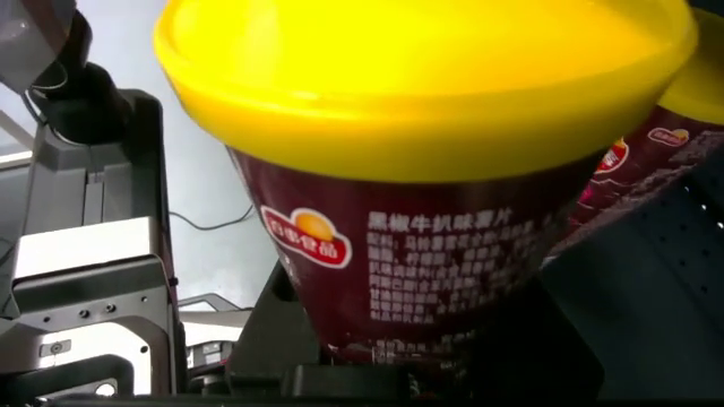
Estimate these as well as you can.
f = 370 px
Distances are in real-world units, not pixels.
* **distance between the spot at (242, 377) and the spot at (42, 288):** 451 mm
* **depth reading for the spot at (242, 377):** 72 mm
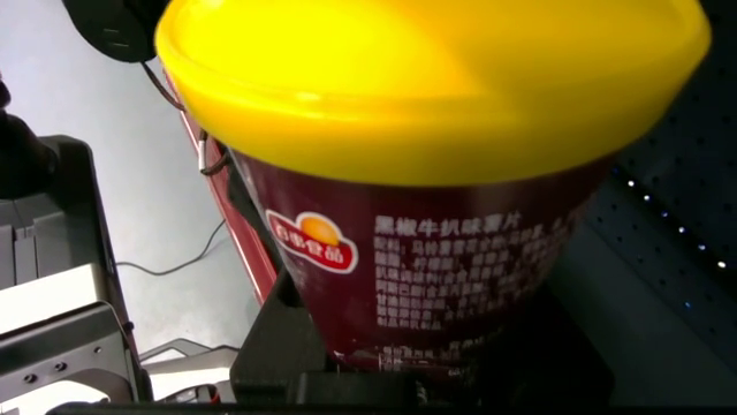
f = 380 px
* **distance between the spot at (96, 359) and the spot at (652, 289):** 570 mm
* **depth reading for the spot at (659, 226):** 335 mm
